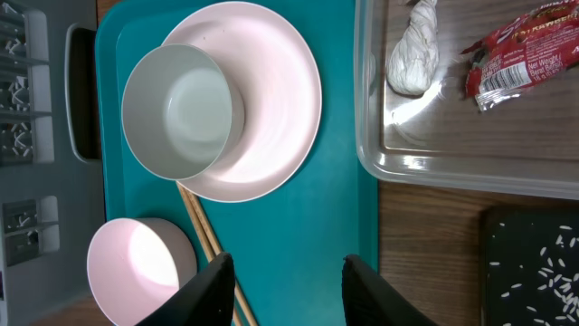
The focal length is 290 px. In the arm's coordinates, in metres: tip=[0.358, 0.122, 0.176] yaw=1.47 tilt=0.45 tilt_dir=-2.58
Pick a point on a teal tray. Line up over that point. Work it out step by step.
Teal tray: pixel (288, 234)
Going straight down, the gripper lands at: (345, 185)
Error right in the image: about -0.054 m
Error up in the image: about -0.051 m
Image right, in the arm's axes = (cos(yaw), sin(yaw)) = (cos(1.47), sin(1.47)) = (0.101, 0.995)
Image up, in the arm's axes = (-sin(yaw), cos(yaw)) = (-0.995, 0.101)
Move = error right * image right + error up * image up = -0.054 * (0.101, 0.995) + (-0.051) * (-0.995, 0.101) = (0.045, -0.059) m
Target = tip + move = (0.358, 0.122) + (0.045, -0.059) = (0.403, 0.063) m
Distance to move = sqrt(0.045^2 + (-0.059)^2) = 0.074 m
Lined up before the move (within 0.02 m)? 0.074 >= 0.02, so no
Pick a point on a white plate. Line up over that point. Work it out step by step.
White plate: pixel (256, 46)
Going straight down, the gripper lands at: (345, 185)
Error right in the image: about -0.087 m
Error up in the image: about 0.130 m
Image right, in the arm's axes = (cos(yaw), sin(yaw)) = (cos(1.47), sin(1.47)) = (0.101, 0.995)
Image up, in the arm's axes = (-sin(yaw), cos(yaw)) = (-0.995, 0.101)
Move = error right * image right + error up * image up = -0.087 * (0.101, 0.995) + 0.130 * (-0.995, 0.101) = (-0.138, -0.073) m
Target = tip + move = (0.358, 0.122) + (-0.138, -0.073) = (0.220, 0.049) m
Distance to move = sqrt((-0.138)^2 + (-0.073)^2) = 0.156 m
Lined up before the move (within 0.02 m)? 0.156 >= 0.02, so no
